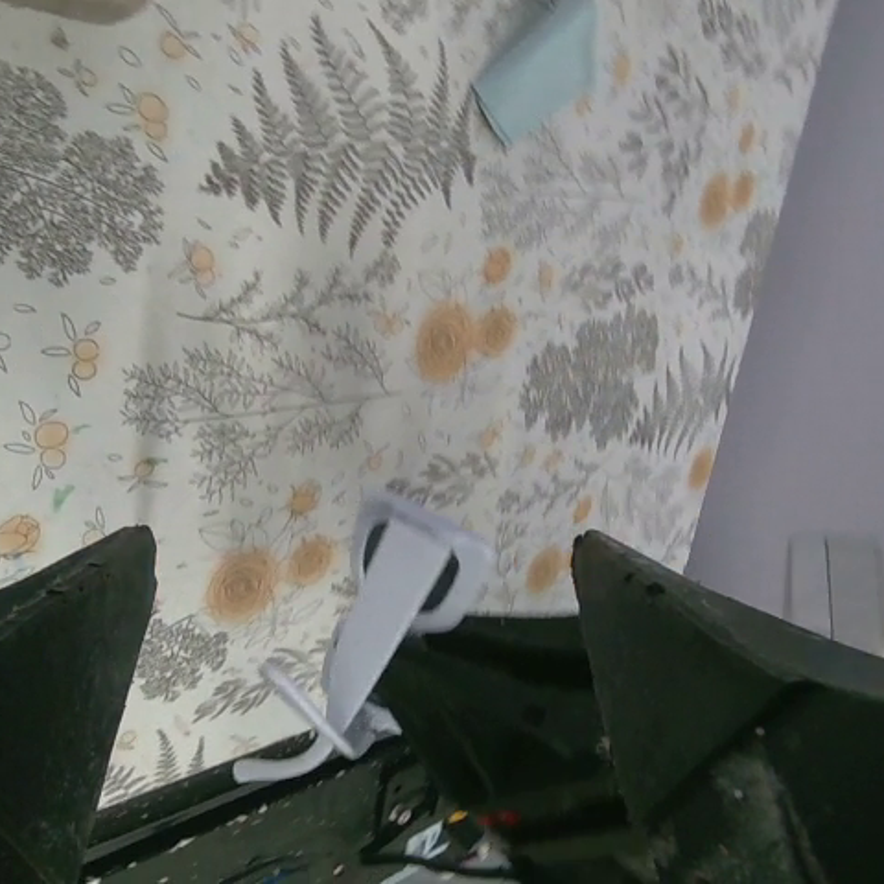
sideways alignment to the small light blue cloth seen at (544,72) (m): right 0.088
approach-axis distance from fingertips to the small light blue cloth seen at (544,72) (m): 0.296
